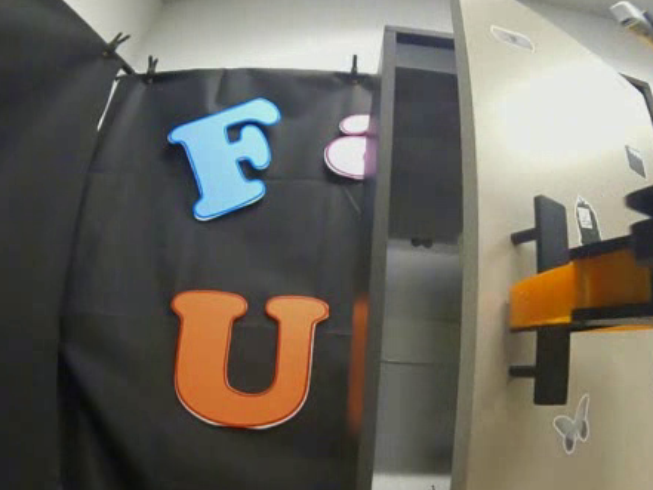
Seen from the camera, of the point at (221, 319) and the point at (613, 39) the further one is the point at (613, 39).
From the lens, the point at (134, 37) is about 120 centimeters away.
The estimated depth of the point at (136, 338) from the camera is 86 centimeters.
